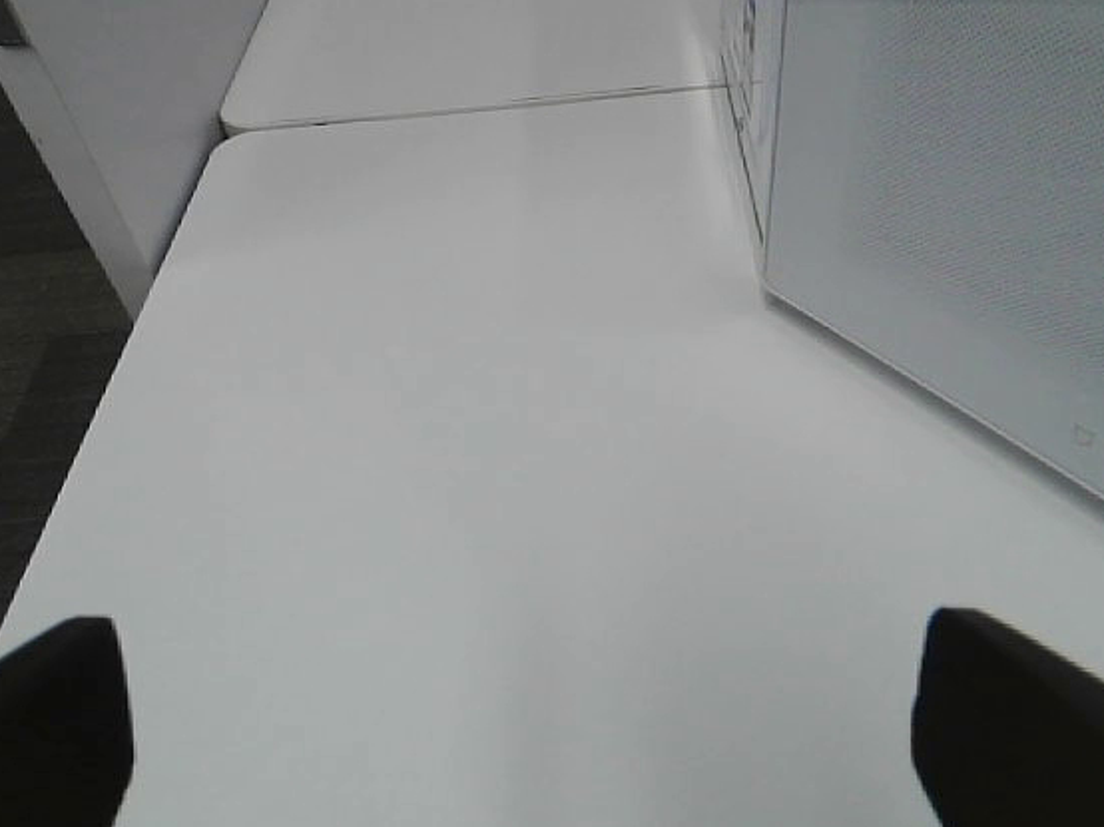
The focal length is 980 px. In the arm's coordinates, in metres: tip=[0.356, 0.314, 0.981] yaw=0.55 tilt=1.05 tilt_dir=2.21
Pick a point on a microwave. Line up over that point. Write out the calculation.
Microwave: at (955, 150)
Where the gripper would land: below the image
Offset right in the image ~ 0.143 m
Offset up in the image ~ 0.255 m
Image right, in the arm's axes = (cos(yaw), sin(yaw)) = (cos(0.55), sin(0.55)) = (0.853, 0.523)
Image up, in the arm's axes = (-sin(yaw), cos(yaw)) = (-0.523, 0.853)
Move = offset right * image right + offset up * image up = 0.143 * (0.853, 0.523) + 0.255 * (-0.523, 0.853) = (-0.011, 0.292) m
Target = tip + move = (0.356, 0.314) + (-0.011, 0.292) = (0.345, 0.606) m
Distance to move = sqrt((-0.011)**2 + 0.292**2) = 0.292 m
Already lined up (within 0.02 m)? 0.292 >= 0.02, so no
